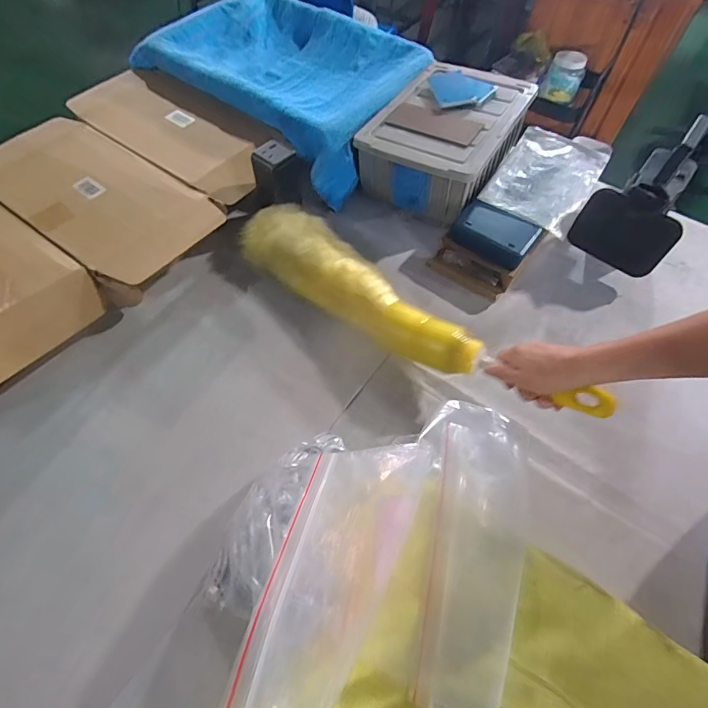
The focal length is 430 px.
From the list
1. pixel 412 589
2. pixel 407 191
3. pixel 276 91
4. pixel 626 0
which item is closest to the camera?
pixel 412 589

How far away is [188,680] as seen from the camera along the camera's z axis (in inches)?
16.18

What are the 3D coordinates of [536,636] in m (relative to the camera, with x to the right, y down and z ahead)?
(0.148, 0.230, 0.348)

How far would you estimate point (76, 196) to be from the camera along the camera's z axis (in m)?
0.654

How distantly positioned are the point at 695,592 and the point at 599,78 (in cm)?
173.8

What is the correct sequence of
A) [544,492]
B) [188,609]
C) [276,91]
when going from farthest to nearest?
[276,91] → [544,492] → [188,609]

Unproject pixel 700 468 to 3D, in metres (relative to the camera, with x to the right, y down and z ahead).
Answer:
(0.443, 0.146, 0.548)

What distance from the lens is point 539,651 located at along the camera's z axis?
0.343 meters

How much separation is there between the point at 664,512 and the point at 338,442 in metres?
0.404

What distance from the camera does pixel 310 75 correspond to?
0.844 metres

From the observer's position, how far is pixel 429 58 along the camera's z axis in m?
0.798

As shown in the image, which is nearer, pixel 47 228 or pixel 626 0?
pixel 47 228

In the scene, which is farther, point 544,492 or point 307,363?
point 307,363

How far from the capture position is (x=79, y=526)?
1.599ft

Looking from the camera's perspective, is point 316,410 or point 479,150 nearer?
point 316,410

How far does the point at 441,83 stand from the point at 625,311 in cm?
49.8

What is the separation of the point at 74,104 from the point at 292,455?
0.768 m

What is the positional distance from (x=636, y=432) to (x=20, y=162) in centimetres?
99.4

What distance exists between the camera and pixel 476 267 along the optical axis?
67.8 cm

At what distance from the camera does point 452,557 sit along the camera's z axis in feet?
1.220

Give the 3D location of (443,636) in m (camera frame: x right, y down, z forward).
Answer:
(0.073, 0.228, 0.346)

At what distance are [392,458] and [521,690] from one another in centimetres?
20.1

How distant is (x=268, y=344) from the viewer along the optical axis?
0.615 meters
